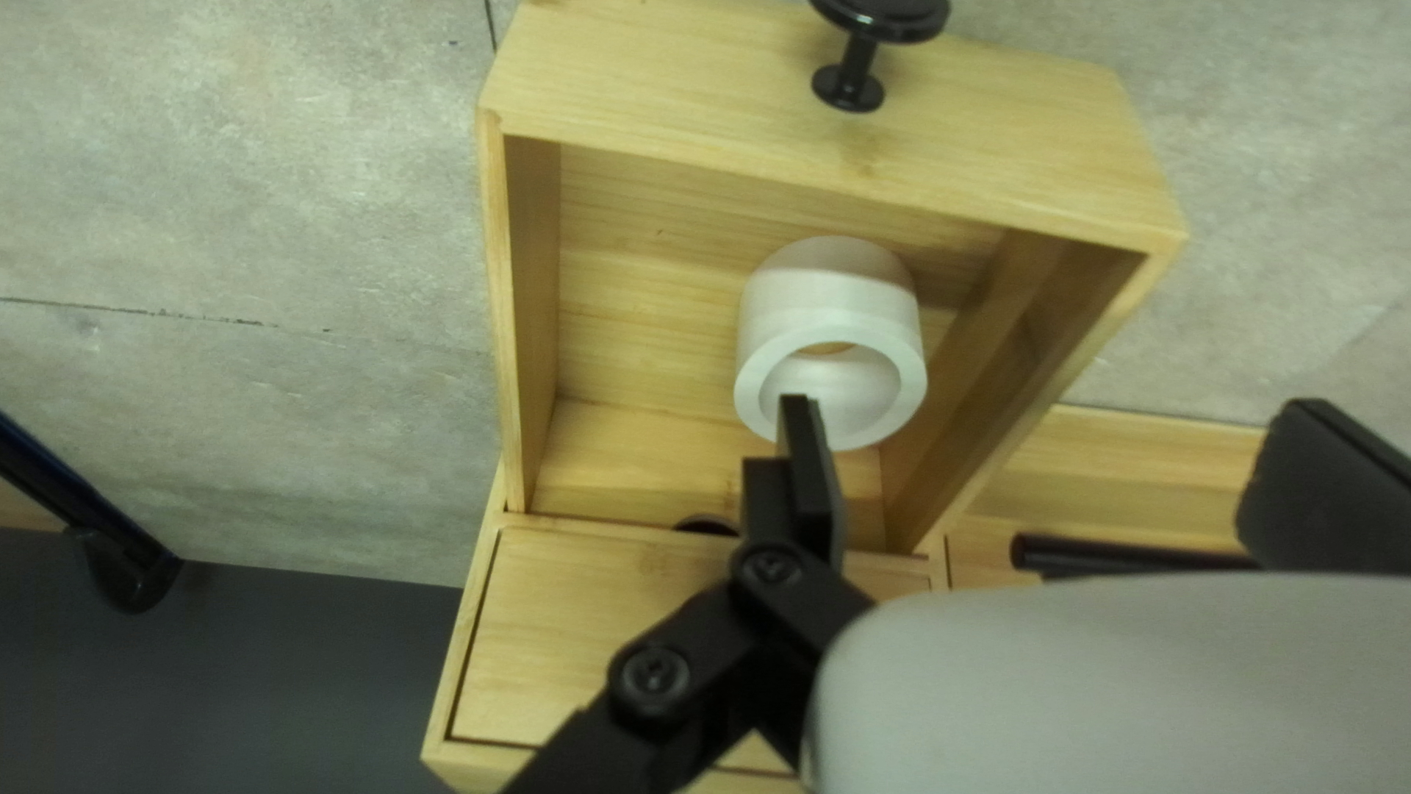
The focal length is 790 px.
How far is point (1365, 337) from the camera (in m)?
0.286
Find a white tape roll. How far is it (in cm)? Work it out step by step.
Location: (827, 279)
Edge pixels: (737, 336), (922, 348)
Size in the image = √((922 − 737)² + (348 − 336)²) = 185 px
Physical size ≈ 5.8 cm
Distance from the camera = focal length × physical size ÷ size in the image = 790 × 5.8 ÷ 185 = 24.8 cm
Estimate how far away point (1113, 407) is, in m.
0.334
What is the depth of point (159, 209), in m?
0.284
